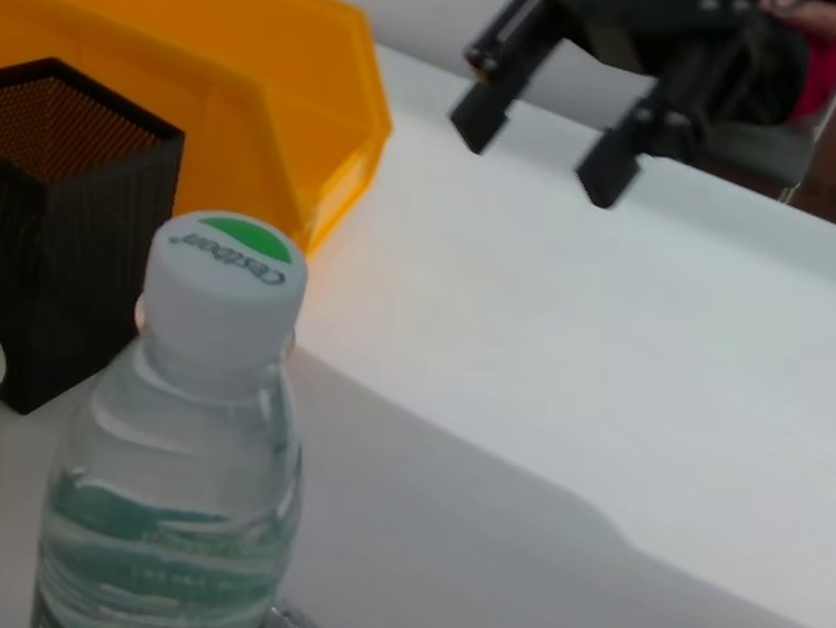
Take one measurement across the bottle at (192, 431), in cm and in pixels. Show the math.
Real size ≈ 4.8 cm
Opposite edges: (76, 423), (297, 439)
Apparent size = √((297 − 76)² + (439 − 423)²) = 222 px
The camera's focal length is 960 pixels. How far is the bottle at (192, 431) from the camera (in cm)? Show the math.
Depth = focal length × real size ÷ apparent size = 960 × 4.8 ÷ 222 = 20.8 cm
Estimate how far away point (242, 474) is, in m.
0.204
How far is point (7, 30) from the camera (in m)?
0.433
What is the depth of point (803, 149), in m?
2.096
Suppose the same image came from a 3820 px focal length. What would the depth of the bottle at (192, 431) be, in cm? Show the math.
Depth = focal length × real size ÷ apparent size = 3820 × 4.8 ÷ 222 = 82.6 cm
